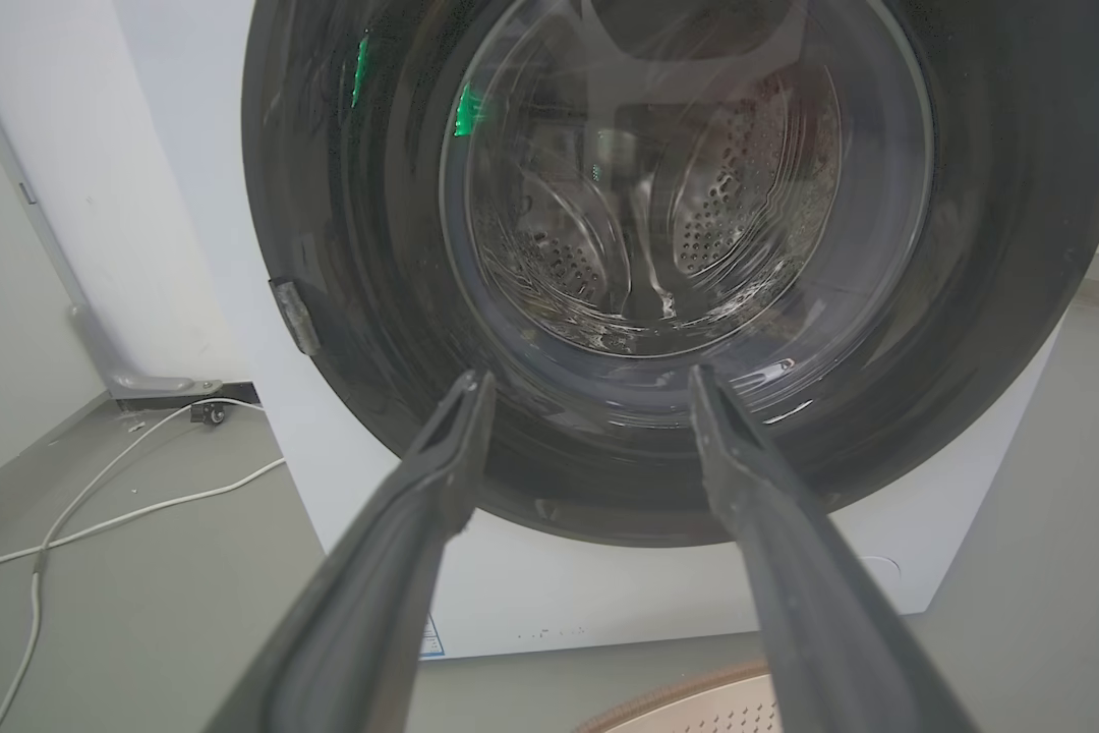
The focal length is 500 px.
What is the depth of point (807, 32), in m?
0.298
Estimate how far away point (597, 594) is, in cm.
49.3
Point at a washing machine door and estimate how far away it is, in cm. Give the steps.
Pixel: (1013, 255)
Edge pixels: (270, 273), (1084, 273)
Apparent span = 1084 - 270 = 814 px
Real span ≈ 49.3 cm
Distance = focal length * real span / apparent span = 500 * 49.3 / 814 = 30.3 cm
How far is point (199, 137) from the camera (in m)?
0.274
